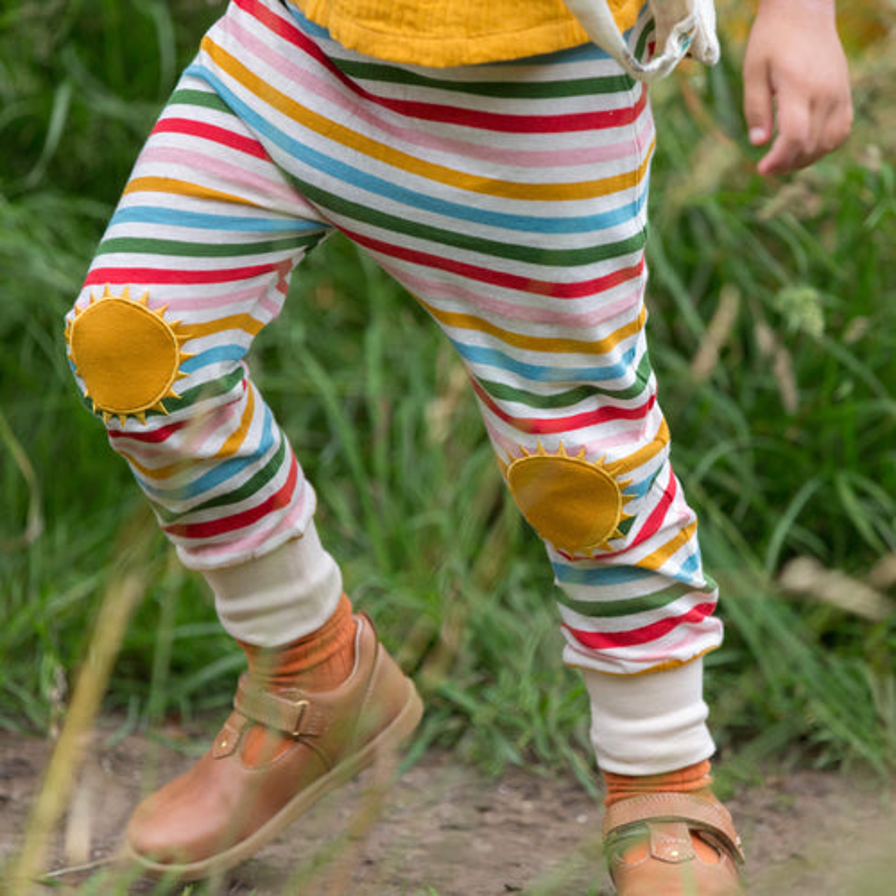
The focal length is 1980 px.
Please, the length of the tan leather shoe at pixel column 280, row 784 in cm? 15.4
What's the tan leather shoe at pixel column 280, row 784's width in cm? 6.2
How long is it, the white ribbed cuff at pixel column 278, row 592 in cm? 6.1
Estimate the distance between the camera and the orange sock at pixel column 300, row 672. Measure in cm. 96.4
